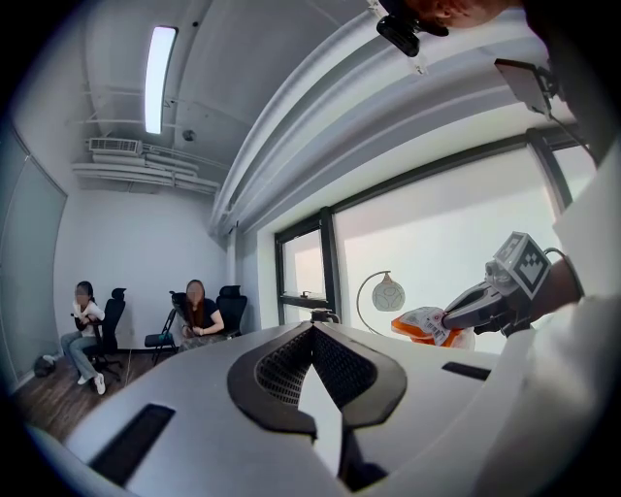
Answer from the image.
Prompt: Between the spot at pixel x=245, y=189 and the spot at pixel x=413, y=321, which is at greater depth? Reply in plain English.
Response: The spot at pixel x=245, y=189 sits farther back.

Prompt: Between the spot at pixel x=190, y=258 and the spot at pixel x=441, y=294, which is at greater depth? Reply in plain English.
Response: The spot at pixel x=190, y=258 sits farther back.

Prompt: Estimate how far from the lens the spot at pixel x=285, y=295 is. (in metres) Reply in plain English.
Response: Roughly 1.79 m from the viewpoint.

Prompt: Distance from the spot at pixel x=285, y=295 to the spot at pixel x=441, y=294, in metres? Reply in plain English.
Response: approx 1.59 m

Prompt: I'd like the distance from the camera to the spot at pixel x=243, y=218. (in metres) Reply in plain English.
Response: It's roughly 1.95 m from the lens.

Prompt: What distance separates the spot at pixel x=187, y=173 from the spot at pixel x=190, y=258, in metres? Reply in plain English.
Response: I'd say 1.36 m.

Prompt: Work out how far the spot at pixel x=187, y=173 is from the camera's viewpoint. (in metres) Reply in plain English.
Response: It's roughly 1.72 m from the lens.

